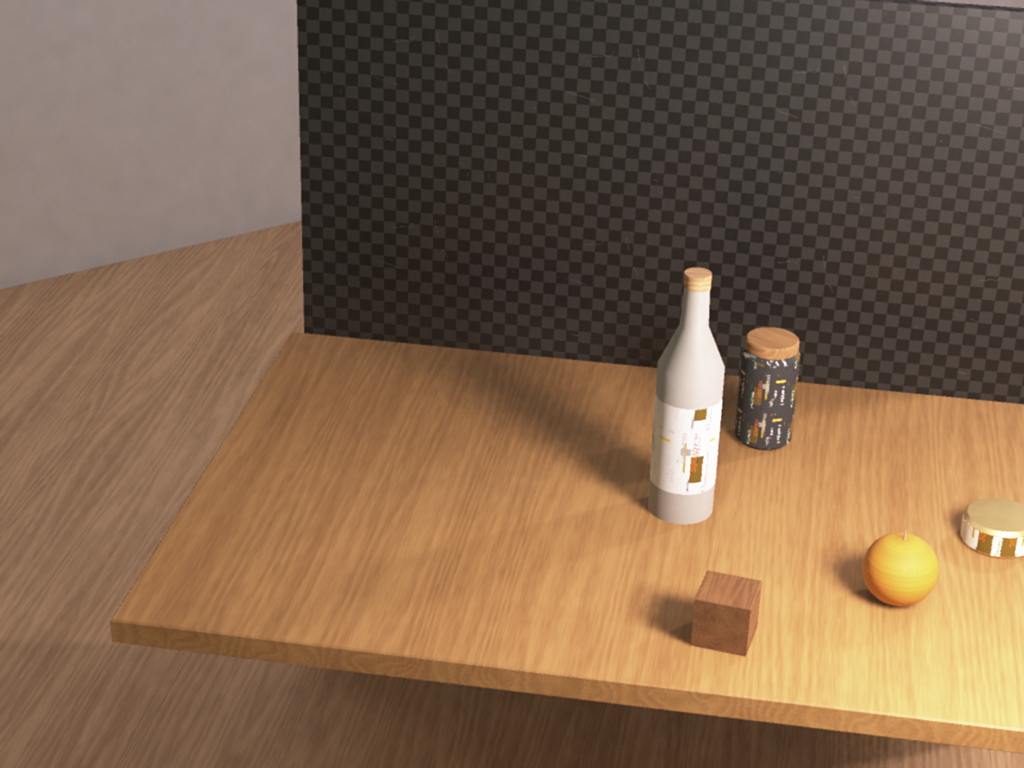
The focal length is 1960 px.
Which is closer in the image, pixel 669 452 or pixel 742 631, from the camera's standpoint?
pixel 742 631

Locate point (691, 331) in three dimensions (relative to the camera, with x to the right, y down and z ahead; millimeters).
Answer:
(200, -58, 2185)

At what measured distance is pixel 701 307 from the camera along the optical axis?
85.55 inches

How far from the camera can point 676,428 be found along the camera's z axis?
7.279 feet

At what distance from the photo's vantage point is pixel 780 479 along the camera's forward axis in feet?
7.784

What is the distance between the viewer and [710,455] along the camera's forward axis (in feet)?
7.362

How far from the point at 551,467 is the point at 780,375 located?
30.0 cm

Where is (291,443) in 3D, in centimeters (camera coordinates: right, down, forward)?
(-27.2, 7.3, 241.9)

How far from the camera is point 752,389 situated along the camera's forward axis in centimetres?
240.0

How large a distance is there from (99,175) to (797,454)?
2.310 metres

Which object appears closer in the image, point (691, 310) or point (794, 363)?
point (691, 310)

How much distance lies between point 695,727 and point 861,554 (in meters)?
0.786

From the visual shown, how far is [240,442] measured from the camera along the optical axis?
7.931 feet

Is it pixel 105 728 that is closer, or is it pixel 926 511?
pixel 926 511

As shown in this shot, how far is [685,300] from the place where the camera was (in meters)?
2.176

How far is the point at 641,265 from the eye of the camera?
8.801ft

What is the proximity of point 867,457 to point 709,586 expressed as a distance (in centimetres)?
46.2
